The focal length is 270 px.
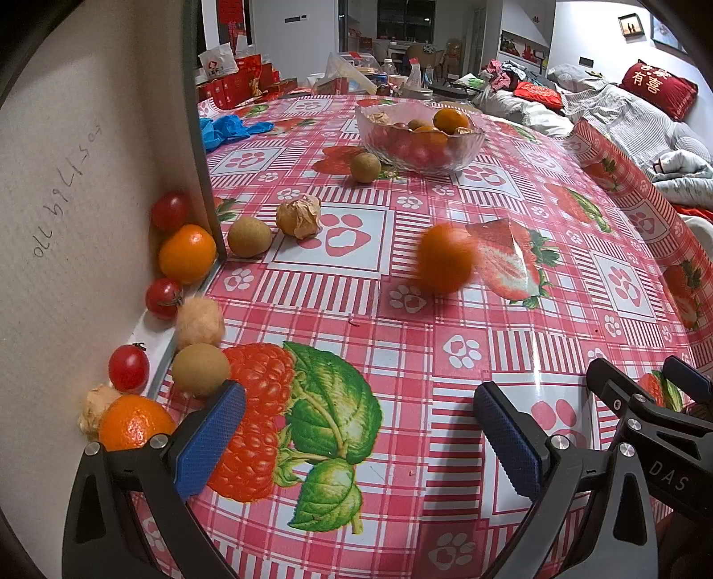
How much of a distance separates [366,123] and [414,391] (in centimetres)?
21.8

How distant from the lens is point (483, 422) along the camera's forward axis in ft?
0.320

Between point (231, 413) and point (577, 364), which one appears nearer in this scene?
point (231, 413)

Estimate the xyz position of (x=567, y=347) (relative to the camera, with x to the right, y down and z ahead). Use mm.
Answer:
(122, 25, 126)

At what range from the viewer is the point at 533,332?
0.433ft

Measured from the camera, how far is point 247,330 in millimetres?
134

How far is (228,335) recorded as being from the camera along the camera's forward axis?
0.432 feet

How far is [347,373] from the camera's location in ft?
0.396

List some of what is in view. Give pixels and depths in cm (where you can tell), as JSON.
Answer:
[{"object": "brown round fruit", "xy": [200, 369], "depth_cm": 9.7}, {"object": "papery husked fruit", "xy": [200, 321], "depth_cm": 11.1}, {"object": "white tray", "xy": [89, 177]}]

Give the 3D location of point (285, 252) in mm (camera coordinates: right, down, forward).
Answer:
(-46, -33, 167)

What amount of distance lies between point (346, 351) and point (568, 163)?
1.559ft

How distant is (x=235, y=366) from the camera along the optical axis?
121 mm

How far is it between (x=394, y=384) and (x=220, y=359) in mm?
77

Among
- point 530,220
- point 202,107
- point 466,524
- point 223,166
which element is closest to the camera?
point 466,524

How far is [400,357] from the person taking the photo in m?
0.125

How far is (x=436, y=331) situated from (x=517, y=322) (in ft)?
0.164

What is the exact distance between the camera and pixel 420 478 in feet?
0.304

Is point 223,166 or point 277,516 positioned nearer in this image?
point 277,516
